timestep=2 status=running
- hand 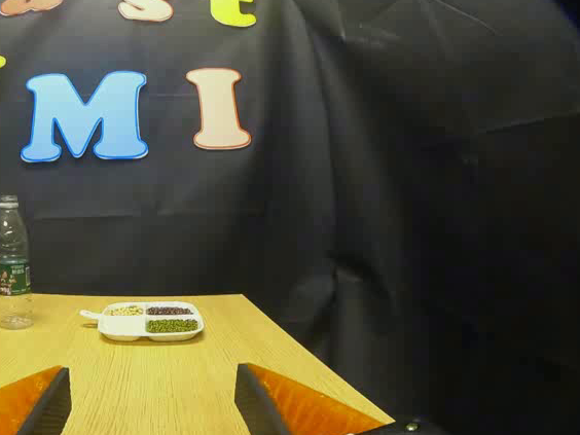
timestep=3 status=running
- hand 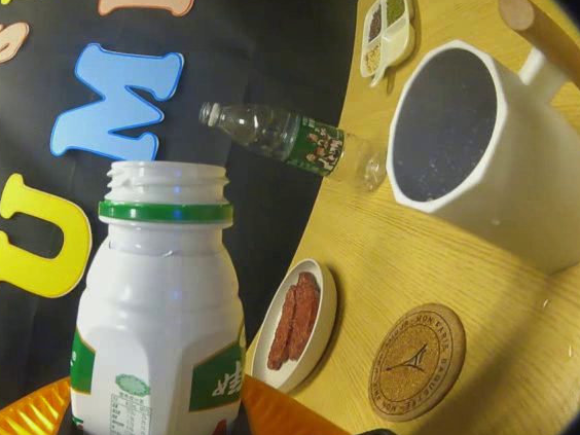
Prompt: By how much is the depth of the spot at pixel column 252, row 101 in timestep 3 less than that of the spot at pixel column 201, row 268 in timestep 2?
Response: 11.7 centimetres

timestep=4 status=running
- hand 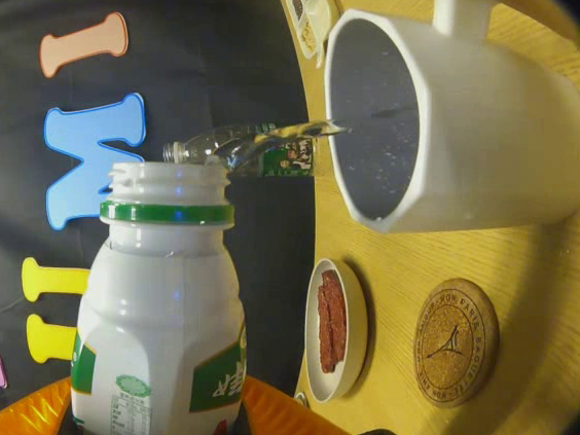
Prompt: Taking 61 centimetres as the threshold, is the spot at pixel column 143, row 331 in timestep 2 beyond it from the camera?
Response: no

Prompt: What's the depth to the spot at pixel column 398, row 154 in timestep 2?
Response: 81.5 centimetres

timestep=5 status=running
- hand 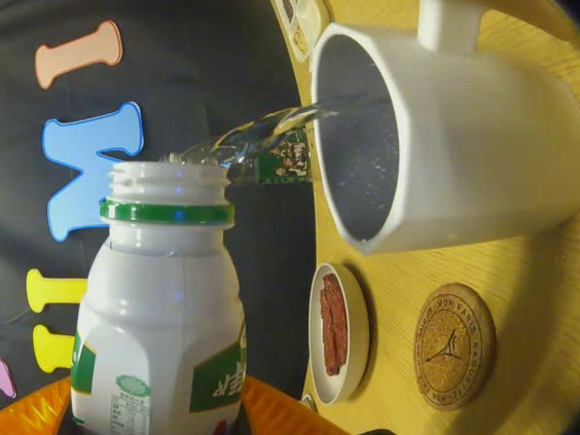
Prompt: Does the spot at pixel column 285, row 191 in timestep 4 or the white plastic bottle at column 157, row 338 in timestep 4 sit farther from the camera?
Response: the spot at pixel column 285, row 191 in timestep 4

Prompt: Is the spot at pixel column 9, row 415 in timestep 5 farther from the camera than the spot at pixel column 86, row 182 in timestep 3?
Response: no

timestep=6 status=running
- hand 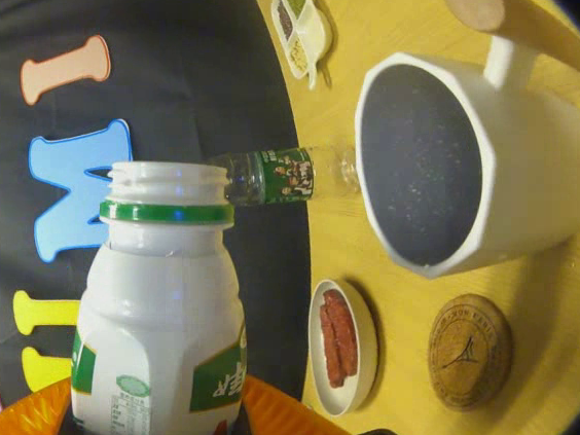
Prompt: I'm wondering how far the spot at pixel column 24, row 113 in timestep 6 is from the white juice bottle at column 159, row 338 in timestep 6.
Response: 88.3 centimetres

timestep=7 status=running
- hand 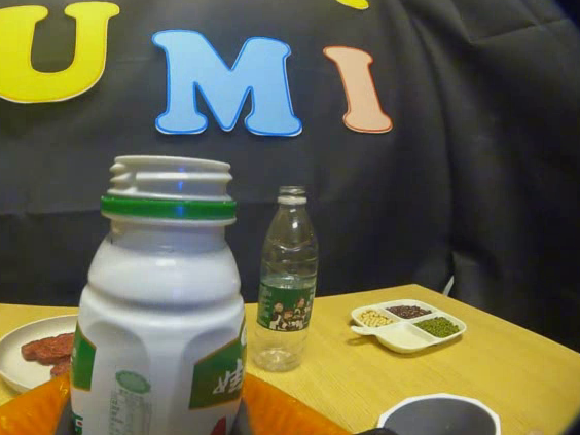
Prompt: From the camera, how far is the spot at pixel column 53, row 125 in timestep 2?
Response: 67.8 centimetres

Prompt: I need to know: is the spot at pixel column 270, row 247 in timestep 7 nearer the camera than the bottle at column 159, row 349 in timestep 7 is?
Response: no

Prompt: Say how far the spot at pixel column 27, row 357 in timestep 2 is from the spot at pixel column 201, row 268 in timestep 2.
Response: 56.7 centimetres

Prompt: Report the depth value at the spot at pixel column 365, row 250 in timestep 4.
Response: 38.2 centimetres

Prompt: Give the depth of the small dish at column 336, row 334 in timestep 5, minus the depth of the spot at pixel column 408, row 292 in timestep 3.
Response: 13.7 centimetres

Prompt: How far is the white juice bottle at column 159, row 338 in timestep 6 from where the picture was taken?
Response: 7.4 centimetres

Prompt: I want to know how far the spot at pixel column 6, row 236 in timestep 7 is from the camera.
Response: 48.0 centimetres

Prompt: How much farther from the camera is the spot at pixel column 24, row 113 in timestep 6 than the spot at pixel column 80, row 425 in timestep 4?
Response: 54.3 centimetres

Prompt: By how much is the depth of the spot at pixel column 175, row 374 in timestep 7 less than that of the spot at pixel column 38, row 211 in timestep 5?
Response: 59.0 centimetres

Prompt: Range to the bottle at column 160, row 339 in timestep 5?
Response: 7.4 centimetres

